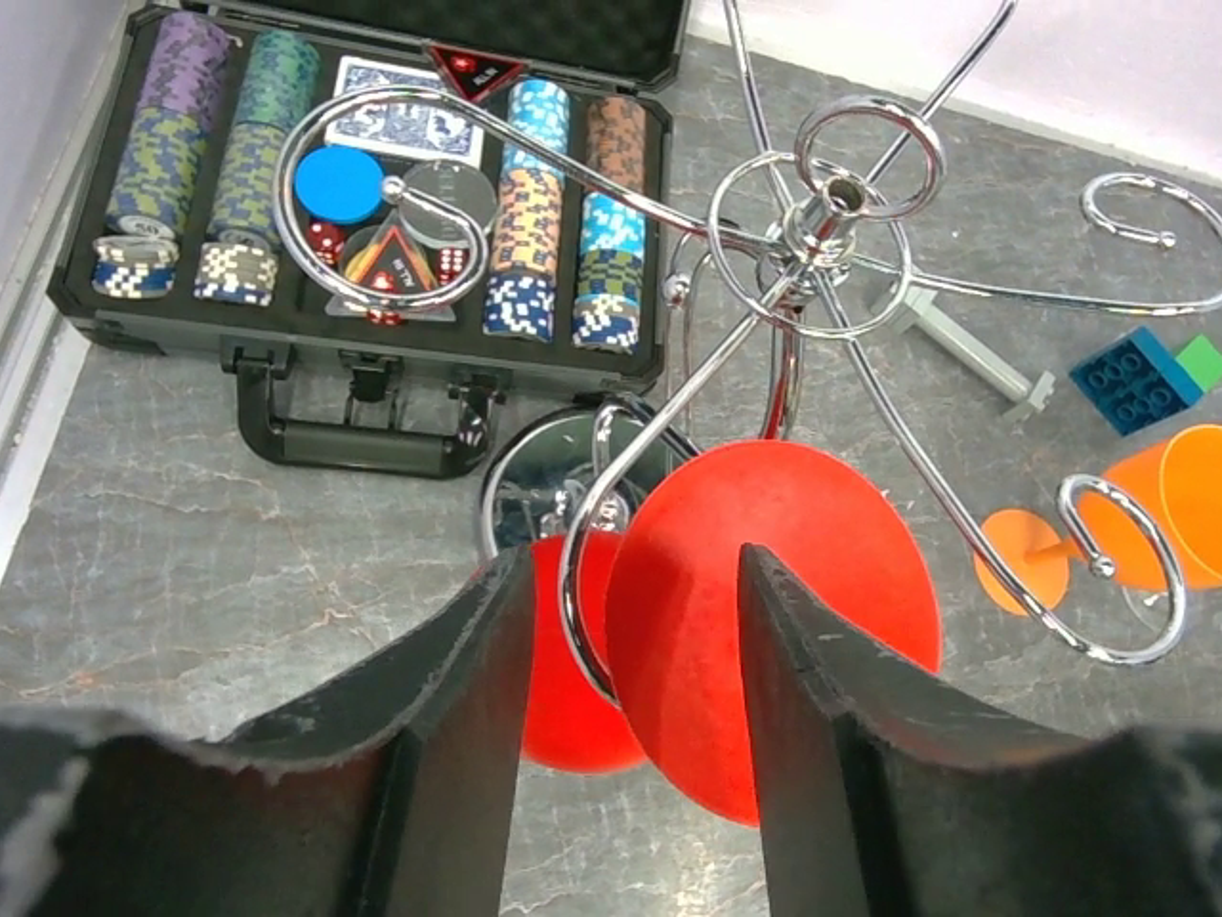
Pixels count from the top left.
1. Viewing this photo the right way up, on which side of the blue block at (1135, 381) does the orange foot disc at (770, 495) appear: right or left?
left
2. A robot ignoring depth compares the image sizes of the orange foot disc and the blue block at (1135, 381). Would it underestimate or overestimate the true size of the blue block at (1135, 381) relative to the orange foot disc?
underestimate
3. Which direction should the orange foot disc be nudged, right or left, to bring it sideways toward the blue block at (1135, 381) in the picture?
right
